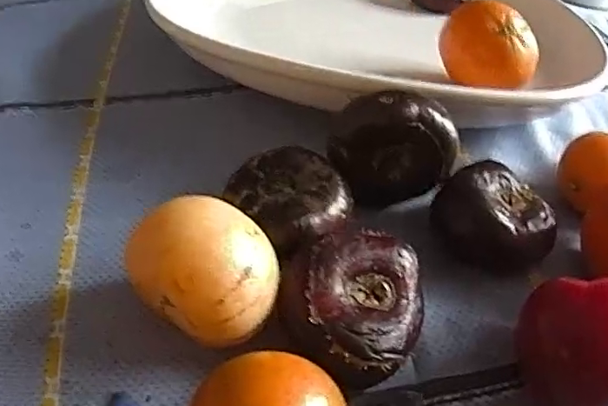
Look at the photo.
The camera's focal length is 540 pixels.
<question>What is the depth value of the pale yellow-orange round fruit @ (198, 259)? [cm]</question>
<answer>Its depth is about 12.9 cm.</answer>
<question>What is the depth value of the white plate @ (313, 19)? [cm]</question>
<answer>Its depth is about 28.8 cm.</answer>
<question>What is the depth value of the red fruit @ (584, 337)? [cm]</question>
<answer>Its depth is about 11.7 cm.</answer>
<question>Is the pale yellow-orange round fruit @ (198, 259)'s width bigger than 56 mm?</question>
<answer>No.</answer>
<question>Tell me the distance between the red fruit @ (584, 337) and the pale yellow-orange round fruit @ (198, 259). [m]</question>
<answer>Around 0.100 m.</answer>
